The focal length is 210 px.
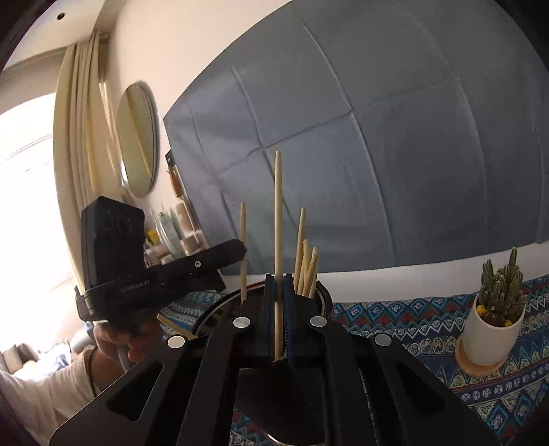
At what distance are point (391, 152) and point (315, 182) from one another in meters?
0.159

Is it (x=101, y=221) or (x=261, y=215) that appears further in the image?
(x=261, y=215)

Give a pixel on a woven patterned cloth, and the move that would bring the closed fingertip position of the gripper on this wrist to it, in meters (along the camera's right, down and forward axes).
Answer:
(429, 329), offset (0.208, 0.100, 0.074)

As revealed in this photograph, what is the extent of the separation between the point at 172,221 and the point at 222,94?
1.813 feet

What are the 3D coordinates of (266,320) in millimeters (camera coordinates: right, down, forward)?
(-3, 39, 83)

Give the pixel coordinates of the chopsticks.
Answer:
[278,220]

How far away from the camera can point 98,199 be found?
144 millimetres

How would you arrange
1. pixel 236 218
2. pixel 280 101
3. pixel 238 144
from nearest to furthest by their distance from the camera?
pixel 280 101 < pixel 238 144 < pixel 236 218

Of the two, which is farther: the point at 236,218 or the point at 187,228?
the point at 187,228

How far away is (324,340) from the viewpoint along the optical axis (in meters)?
0.072

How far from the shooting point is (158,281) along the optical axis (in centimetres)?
13.7

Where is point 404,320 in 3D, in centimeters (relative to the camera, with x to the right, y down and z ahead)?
(19.1, 13.5, 24.8)

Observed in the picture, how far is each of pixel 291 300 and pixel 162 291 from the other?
10.0 centimetres

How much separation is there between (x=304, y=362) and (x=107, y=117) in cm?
173.5

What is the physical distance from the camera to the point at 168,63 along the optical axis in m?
0.509

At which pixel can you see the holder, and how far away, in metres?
(323,295), 0.139 metres

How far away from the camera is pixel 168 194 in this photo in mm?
759

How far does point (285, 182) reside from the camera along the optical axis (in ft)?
1.452

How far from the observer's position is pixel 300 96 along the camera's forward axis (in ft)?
1.135

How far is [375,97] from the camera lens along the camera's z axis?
272mm
